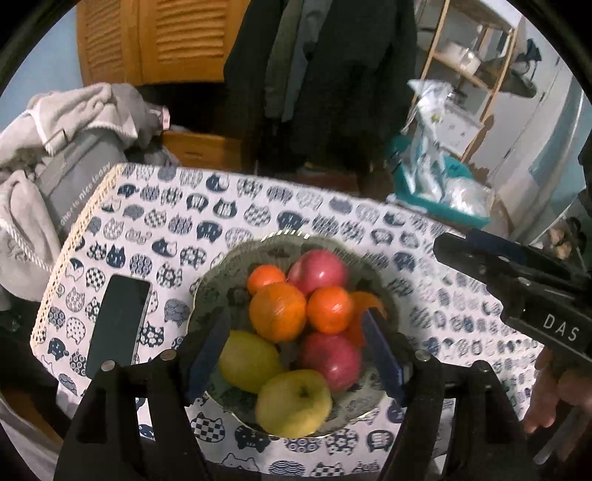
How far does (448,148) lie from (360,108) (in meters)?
0.42

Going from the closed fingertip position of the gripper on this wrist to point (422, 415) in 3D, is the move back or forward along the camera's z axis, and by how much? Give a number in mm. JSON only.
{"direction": "back", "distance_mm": 88}

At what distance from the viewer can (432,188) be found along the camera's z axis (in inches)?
20.81

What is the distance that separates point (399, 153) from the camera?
1.868 feet

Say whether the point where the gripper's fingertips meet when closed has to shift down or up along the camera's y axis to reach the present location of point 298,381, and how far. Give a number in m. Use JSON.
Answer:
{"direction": "down", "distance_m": 0.071}

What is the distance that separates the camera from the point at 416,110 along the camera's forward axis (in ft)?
1.30

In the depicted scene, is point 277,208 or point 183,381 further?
point 277,208

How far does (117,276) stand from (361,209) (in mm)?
409

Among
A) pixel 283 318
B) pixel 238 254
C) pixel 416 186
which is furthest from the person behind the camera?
pixel 416 186

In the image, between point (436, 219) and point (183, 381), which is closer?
point (183, 381)

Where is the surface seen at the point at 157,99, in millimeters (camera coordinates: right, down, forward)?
(-527, -577, 608)

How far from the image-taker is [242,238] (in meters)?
0.34

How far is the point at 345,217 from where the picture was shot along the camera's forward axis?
366 mm

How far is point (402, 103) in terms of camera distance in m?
0.43

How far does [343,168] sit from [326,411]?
0.80 m

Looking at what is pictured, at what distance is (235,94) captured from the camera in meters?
0.46

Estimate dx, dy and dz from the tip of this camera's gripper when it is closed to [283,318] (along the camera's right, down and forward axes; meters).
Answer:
(-0.010, 0.031, 0.081)

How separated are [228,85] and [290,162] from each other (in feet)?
1.27

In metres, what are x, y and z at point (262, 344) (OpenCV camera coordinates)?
(-0.031, 0.094, 0.210)

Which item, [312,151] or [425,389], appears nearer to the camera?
[425,389]

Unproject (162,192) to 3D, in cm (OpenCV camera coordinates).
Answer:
(-23.0, -9.9, 33.9)

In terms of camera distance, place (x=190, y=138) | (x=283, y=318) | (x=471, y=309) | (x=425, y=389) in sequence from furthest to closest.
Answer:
(x=190, y=138) → (x=471, y=309) → (x=283, y=318) → (x=425, y=389)

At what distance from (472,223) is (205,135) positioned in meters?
0.91

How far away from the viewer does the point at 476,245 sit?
3.85 inches

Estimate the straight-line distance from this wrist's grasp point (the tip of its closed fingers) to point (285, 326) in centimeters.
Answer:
9.2

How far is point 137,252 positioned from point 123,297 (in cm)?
7.3

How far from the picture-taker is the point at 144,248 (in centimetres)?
28.9
